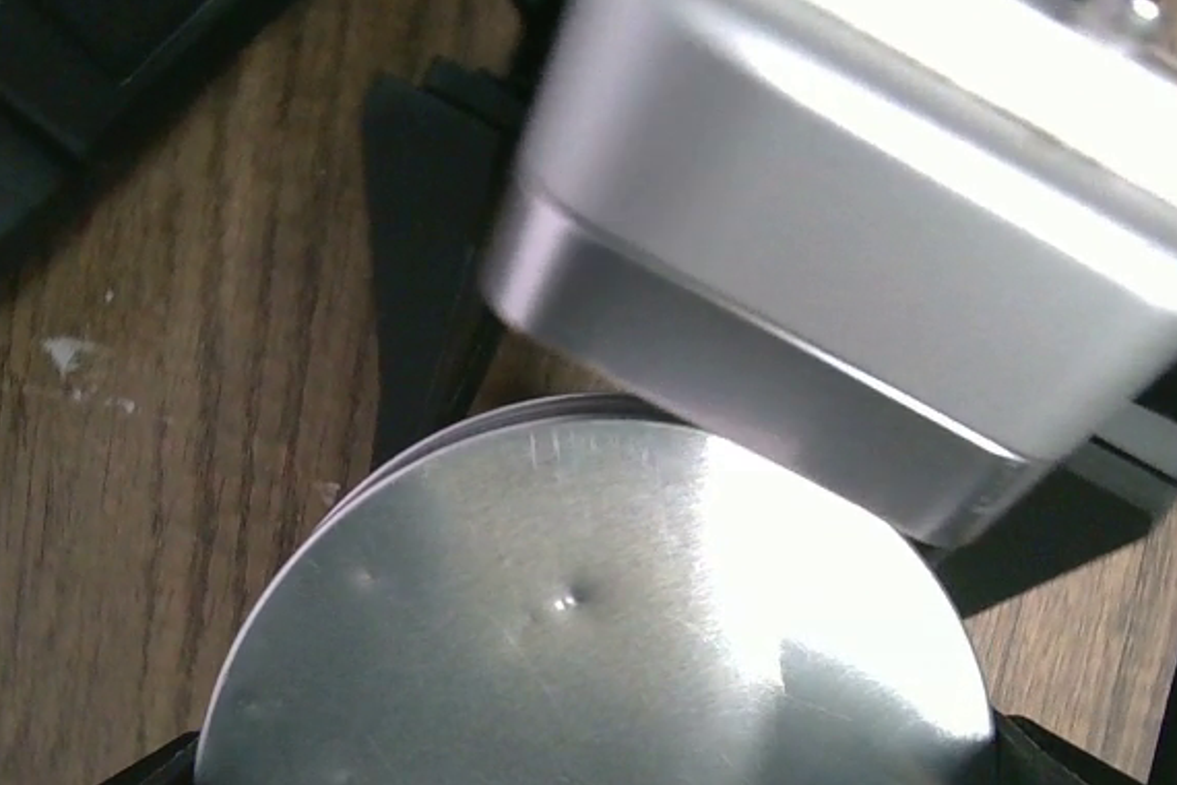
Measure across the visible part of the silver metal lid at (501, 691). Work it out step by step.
True size ≈ 7.8 cm
Edges: (217, 691), (983, 691)
Size in the image = 983 - 217 = 766 px
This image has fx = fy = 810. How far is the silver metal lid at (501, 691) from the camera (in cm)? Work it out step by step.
Distance from the camera = focal length · true size / size in the image = 810 · 7.8 / 766 = 8.2 cm
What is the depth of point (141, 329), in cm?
17.4
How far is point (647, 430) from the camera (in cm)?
7.8
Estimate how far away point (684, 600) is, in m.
0.080
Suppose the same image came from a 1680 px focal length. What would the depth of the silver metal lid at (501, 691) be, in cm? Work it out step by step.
Distance from the camera = focal length · true size / size in the image = 1680 · 7.8 / 766 = 17.1 cm
